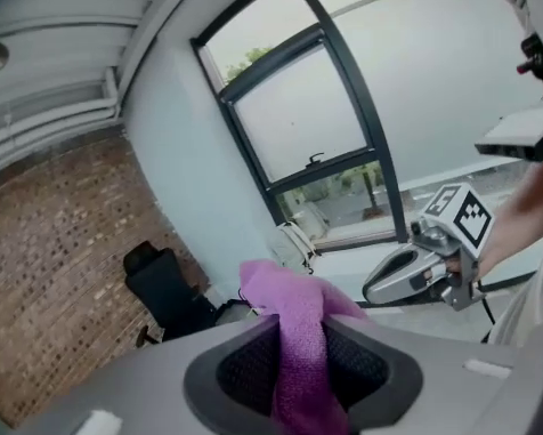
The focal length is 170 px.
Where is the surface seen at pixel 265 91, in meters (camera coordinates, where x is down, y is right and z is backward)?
(-0.896, -0.067, -1.099)

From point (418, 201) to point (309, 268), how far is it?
0.939 metres

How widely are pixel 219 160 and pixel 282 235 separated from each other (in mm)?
685

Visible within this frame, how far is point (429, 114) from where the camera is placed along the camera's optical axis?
2.214 feet

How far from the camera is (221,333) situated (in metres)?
0.076

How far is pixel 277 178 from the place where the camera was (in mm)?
1363

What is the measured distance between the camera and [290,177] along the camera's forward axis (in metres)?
1.279

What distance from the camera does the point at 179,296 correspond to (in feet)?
4.449

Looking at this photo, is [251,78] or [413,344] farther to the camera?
[251,78]

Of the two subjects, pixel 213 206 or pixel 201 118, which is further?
pixel 213 206

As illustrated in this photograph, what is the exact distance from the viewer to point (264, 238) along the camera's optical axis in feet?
4.326

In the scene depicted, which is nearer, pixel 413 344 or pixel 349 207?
pixel 413 344

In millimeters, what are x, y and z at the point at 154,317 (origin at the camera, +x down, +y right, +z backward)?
(843, -1047, -1242)

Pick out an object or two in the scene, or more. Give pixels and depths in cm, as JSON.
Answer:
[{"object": "cloth", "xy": [304, 372], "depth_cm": 7.0}]

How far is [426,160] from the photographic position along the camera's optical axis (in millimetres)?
793

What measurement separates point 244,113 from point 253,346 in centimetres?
147.1

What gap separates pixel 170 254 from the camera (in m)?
1.381

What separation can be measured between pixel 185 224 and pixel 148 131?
98.1cm
